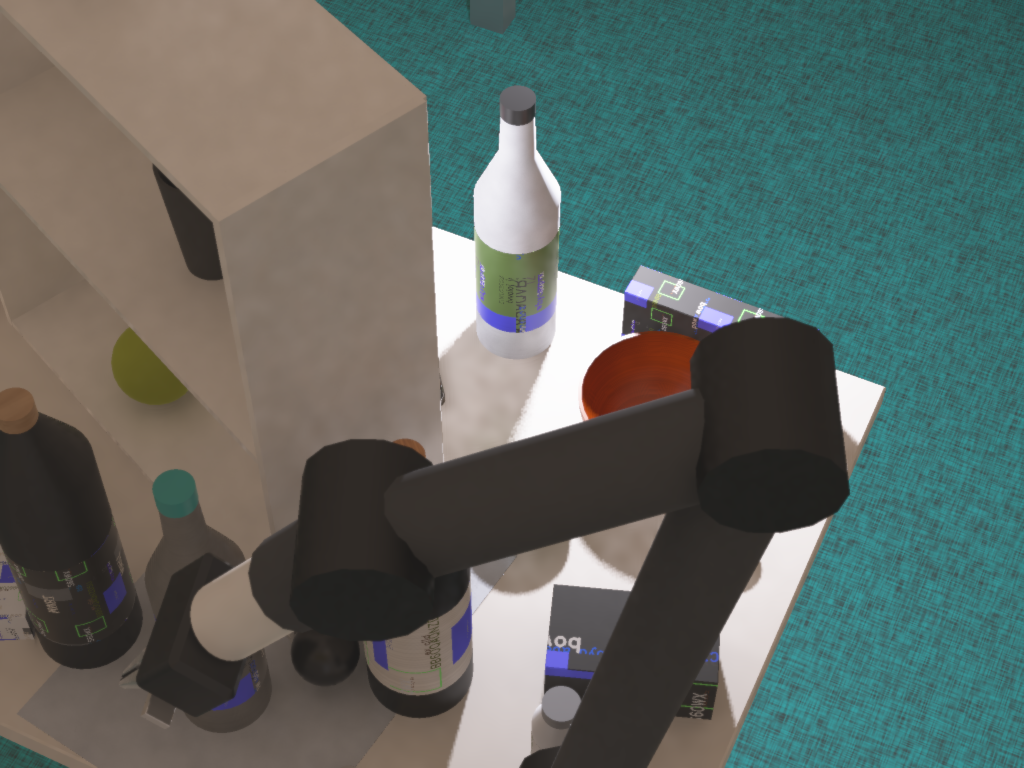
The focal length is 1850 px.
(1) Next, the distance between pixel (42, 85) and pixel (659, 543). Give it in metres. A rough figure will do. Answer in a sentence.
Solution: My estimate is 0.8 meters.
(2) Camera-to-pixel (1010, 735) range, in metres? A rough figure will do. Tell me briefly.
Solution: Approximately 2.4 meters.
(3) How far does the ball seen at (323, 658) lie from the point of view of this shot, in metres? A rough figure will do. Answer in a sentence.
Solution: I'd say 1.5 meters.
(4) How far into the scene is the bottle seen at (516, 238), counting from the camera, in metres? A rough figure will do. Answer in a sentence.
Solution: The camera is 1.6 meters from the bottle seen at (516, 238).
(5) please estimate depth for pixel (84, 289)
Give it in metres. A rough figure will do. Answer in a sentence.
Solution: It's roughly 1.8 meters from the lens.
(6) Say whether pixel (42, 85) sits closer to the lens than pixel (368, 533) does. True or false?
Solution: false
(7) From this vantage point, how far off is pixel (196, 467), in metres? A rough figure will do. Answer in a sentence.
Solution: The depth is 1.7 meters.
